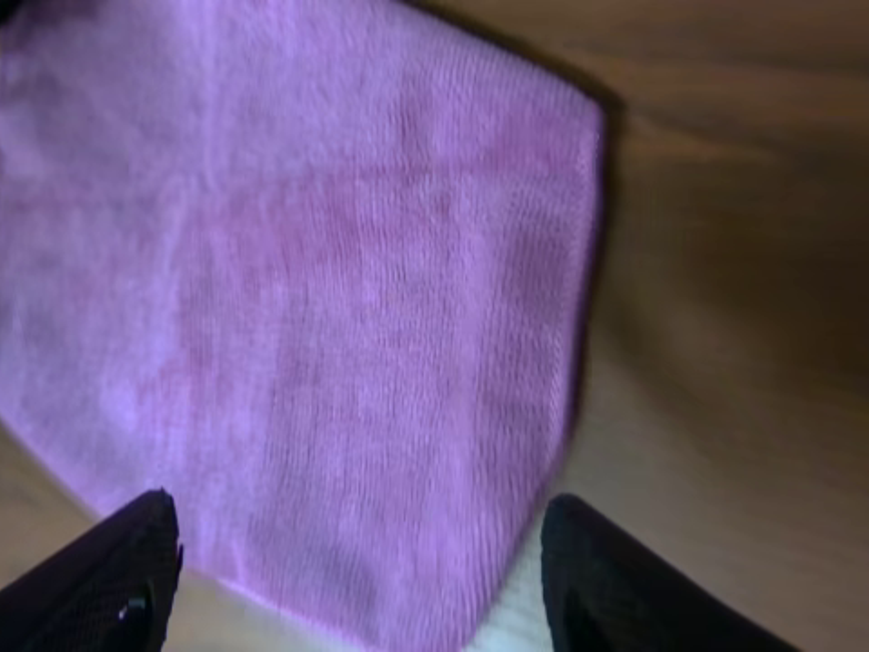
How far forward must the end effector still travel before its fingertips draw level with the cloth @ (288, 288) in cm? Answer in JSON. -> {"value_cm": 12.3}
The cloth, left or right of the fingertips, and how much in cm? Answer in JSON. Positive means right. -> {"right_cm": -2.4}
